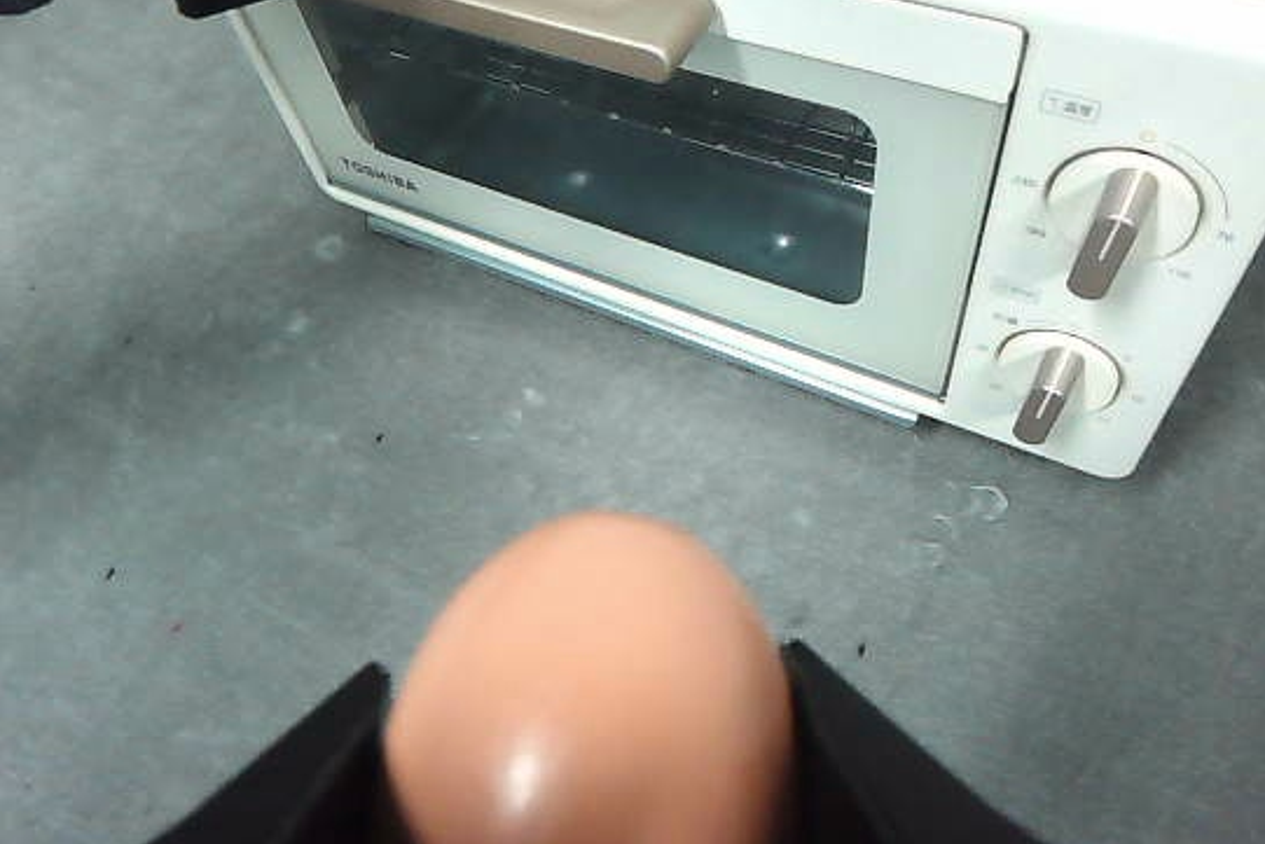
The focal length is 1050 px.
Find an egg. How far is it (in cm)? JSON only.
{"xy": [588, 742], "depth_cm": 9.1}
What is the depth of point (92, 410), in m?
0.487
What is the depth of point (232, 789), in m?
0.090
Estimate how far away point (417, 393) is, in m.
0.464
